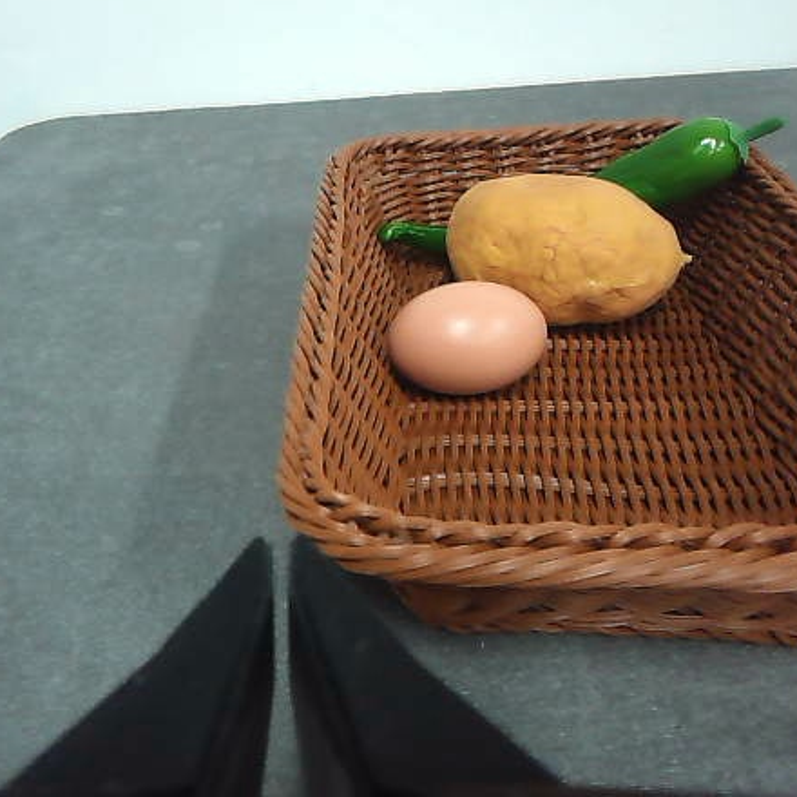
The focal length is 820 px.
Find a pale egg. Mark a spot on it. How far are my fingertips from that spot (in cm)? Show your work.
Where the fingertips would meet: pixel (288, 560), depth ≈ 12.3 cm
Pale egg: pixel (468, 336), depth ≈ 30.1 cm
Forward = object depth - fingertip depth = 30.1 - 12.3 = 17.8 cm
Right of the fingertips ≈ 6.7 cm
Down from the fingertips ≈ -4.0 cm
Total distance = √(forward² + right² + down²) = √(17.8² + 6.7² + (-4.0)²) = 19.4 cm
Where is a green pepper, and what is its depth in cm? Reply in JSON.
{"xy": [676, 156], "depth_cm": 36.1}
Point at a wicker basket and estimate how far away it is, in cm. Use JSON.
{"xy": [359, 473], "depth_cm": 25.8}
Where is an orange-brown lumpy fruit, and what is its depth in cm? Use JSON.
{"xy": [567, 249], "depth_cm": 32.1}
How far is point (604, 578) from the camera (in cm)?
18.9
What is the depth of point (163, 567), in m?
0.277
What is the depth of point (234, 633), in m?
0.093
